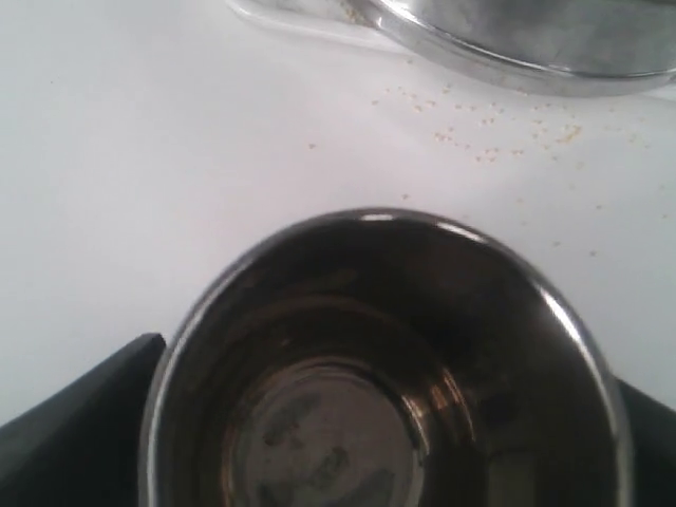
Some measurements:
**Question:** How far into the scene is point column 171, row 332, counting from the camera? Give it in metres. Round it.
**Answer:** 0.15

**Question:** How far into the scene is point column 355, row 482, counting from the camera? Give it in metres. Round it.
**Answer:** 0.13

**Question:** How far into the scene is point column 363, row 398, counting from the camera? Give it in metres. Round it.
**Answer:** 0.14

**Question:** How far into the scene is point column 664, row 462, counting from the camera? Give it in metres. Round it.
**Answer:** 0.07

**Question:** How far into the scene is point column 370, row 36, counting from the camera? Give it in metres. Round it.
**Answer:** 0.20

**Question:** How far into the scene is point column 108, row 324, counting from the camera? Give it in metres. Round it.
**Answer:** 0.15

